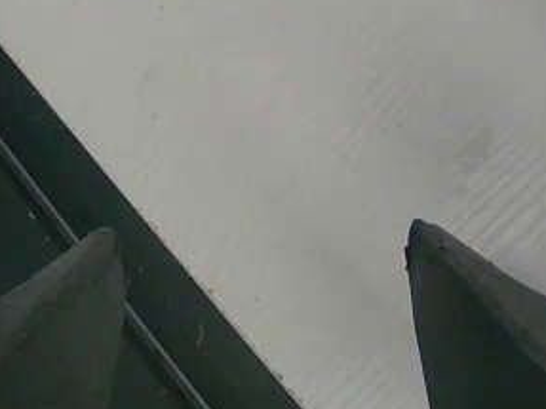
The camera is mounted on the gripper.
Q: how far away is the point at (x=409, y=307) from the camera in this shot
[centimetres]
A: 27.5cm
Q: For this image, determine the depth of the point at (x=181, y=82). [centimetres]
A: 32.0cm
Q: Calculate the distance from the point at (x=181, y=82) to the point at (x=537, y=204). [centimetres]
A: 15.4cm
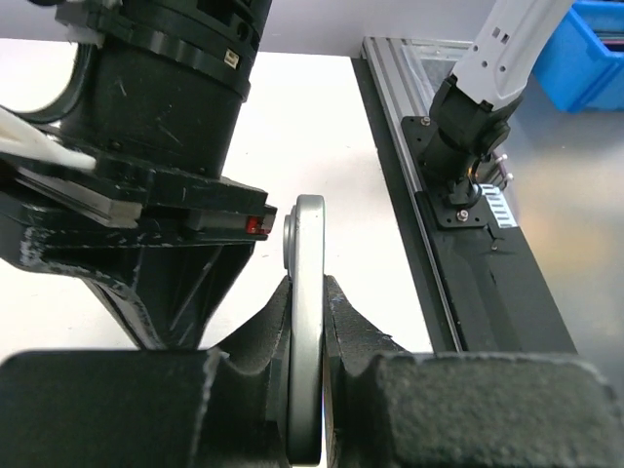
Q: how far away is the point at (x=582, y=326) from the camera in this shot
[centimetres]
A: 44.2cm
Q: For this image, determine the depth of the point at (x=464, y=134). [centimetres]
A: 42.9cm
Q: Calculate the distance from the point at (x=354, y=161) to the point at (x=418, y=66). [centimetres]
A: 26.7cm
